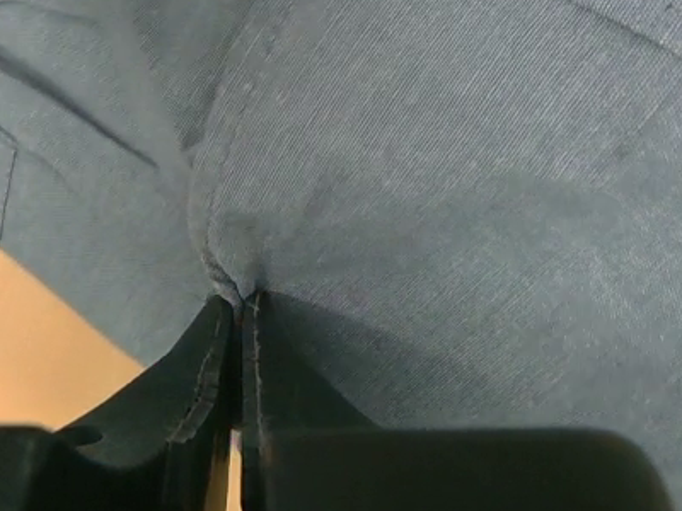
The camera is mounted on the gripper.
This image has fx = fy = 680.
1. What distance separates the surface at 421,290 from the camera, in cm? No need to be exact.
14 cm
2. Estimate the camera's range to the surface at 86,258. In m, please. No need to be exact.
0.16 m
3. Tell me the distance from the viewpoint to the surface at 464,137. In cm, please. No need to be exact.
13 cm
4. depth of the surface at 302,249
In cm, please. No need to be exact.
14 cm
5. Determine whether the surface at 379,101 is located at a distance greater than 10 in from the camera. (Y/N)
N
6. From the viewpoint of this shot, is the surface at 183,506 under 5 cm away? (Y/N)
N
